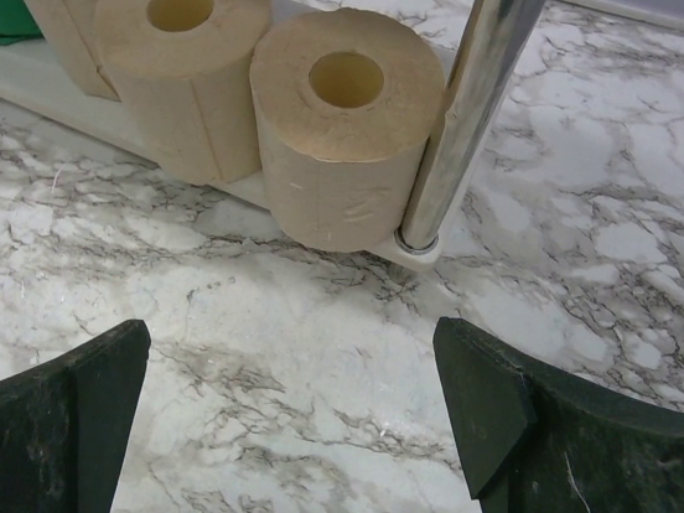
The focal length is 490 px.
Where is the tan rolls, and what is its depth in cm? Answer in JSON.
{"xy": [342, 122], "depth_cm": 25.6}
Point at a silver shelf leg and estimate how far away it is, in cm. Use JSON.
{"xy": [472, 104], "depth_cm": 21.0}
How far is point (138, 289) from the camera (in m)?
0.405
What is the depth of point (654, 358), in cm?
37.6
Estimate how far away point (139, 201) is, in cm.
43.8
